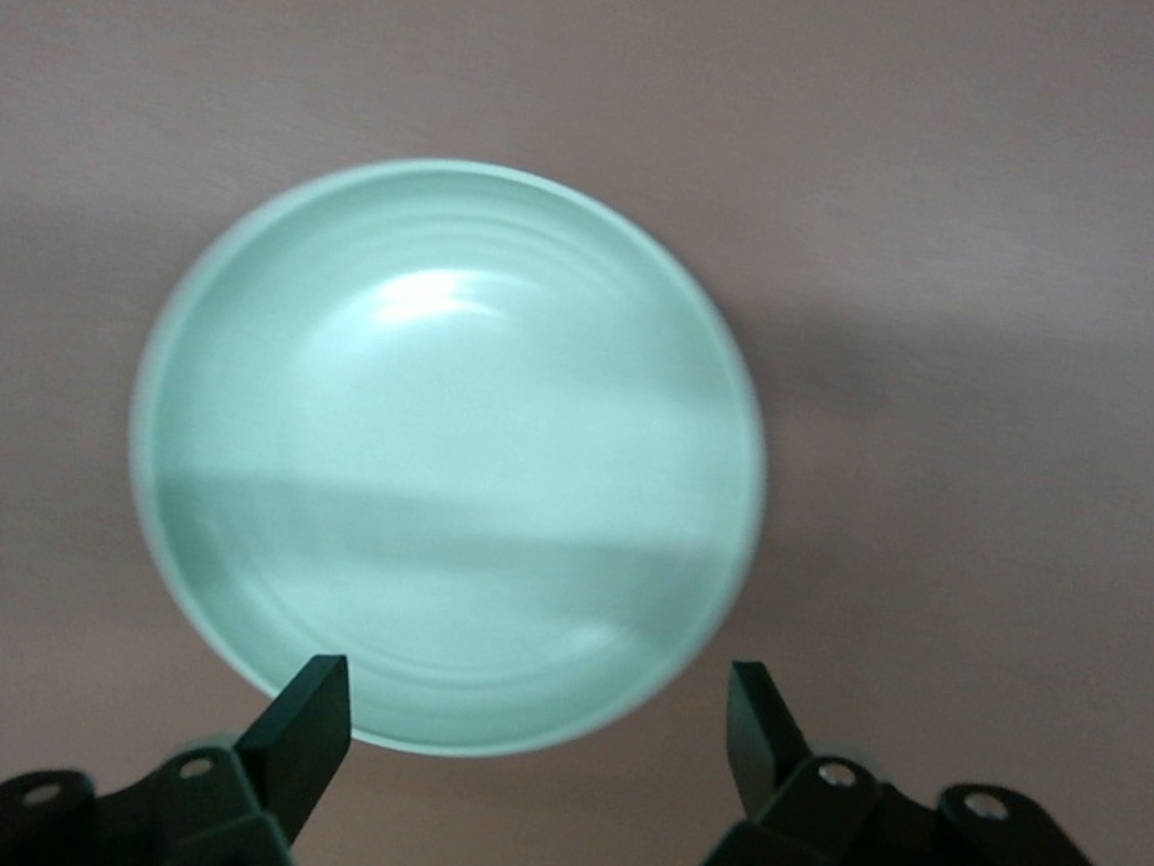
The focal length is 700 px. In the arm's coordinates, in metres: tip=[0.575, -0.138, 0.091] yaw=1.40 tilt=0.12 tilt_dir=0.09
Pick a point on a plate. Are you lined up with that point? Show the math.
Plate: pixel (446, 424)
Where the gripper would land: (546, 560)
Gap right in the picture ~ -0.033 m
Gap up in the picture ~ 0.051 m
Picture right, in the arm's axes = (cos(yaw), sin(yaw)) = (cos(1.40), sin(1.40)) = (0.170, 0.985)
Picture up, in the arm's axes = (-sin(yaw), cos(yaw)) = (-0.985, 0.170)
Move = gap right * picture right + gap up * picture up = -0.033 * (0.170, 0.985) + 0.051 * (-0.985, 0.170) = (-0.056, -0.024) m
Target = tip + move = (0.575, -0.138) + (-0.056, -0.024) = (0.519, -0.162) m
Distance to move = sqrt((-0.056)**2 + (-0.024)**2) = 0.061 m
Lined up (within 0.02 m)? 0.061 >= 0.02, so no
